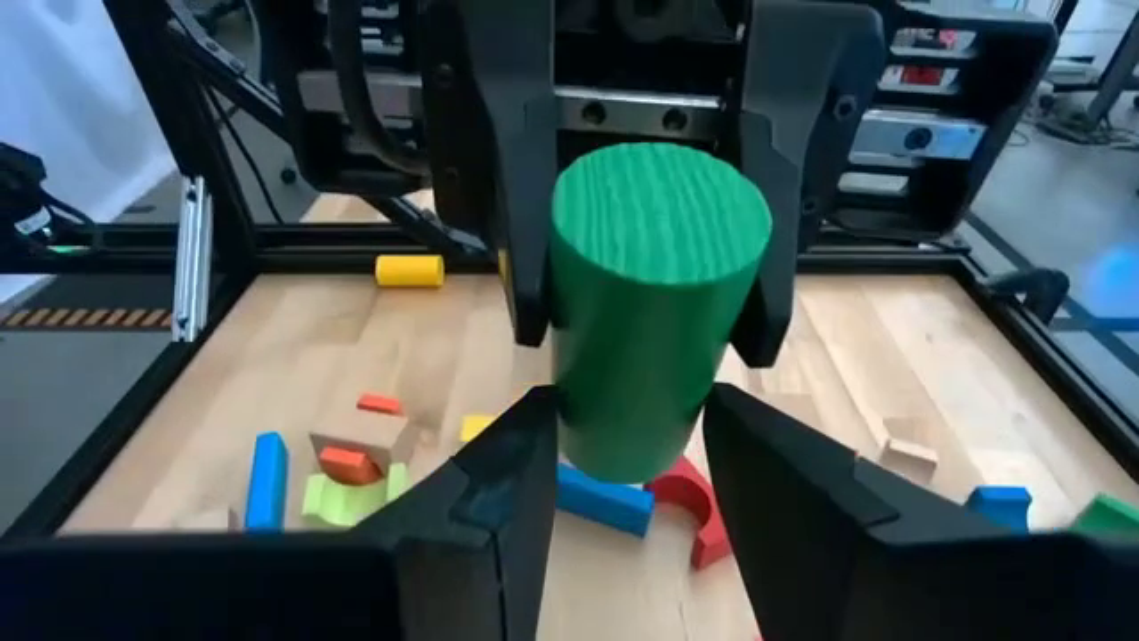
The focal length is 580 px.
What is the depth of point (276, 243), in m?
0.618
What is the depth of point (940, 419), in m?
0.436
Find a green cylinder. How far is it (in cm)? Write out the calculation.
Pixel: (662, 216)
Endpoints: (554, 312), (739, 312)
Size in the image = 739 - 554 = 185 px
Actual size ≈ 2.6 cm
Depth = focal length × actual size / size in the image = 580 × 2.6 / 185 = 8.2 cm
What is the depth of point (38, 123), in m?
2.118
